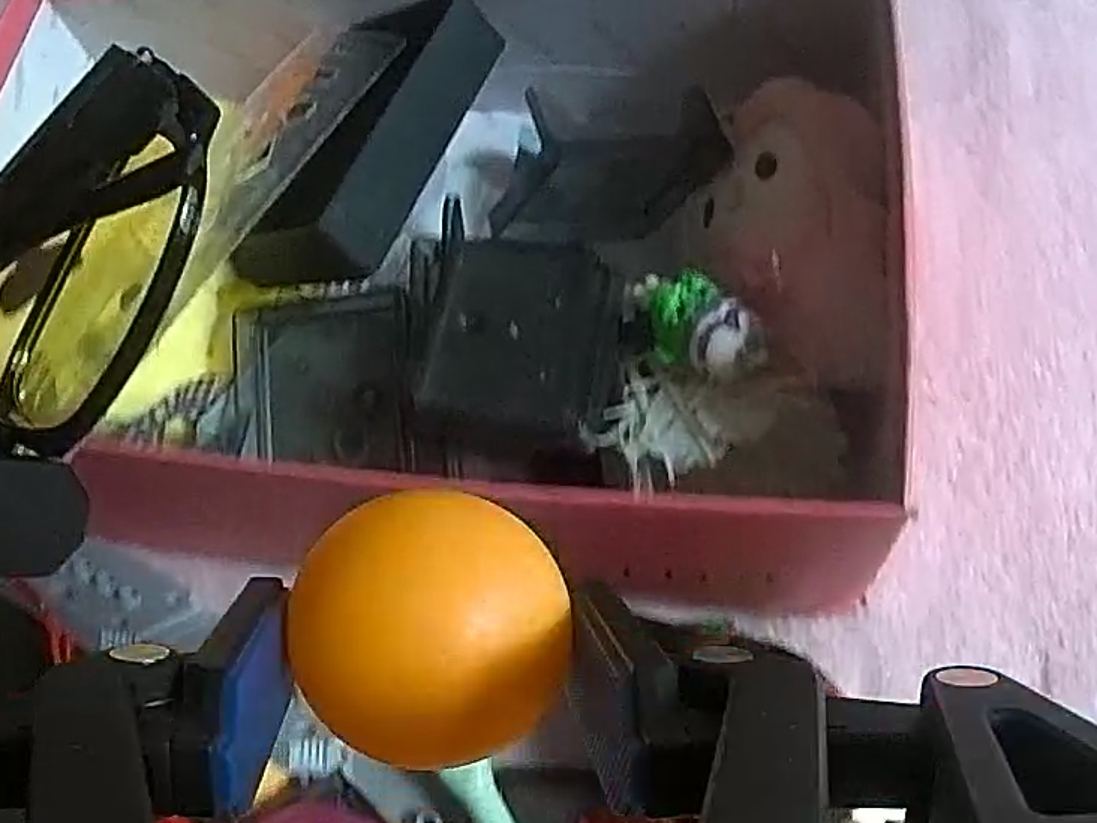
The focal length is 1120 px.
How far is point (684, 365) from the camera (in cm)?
27.7
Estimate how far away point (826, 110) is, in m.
0.290
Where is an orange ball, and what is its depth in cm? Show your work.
Pixel: (427, 634)
Endpoints: (430, 487), (430, 771)
Size in pixels = 771 - 487 = 284 px
Physical size ~ 3.4 cm
Distance = focal length * physical size / size in pixels = 1120 * 3.4 / 284 = 13.4 cm
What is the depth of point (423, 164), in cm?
30.6
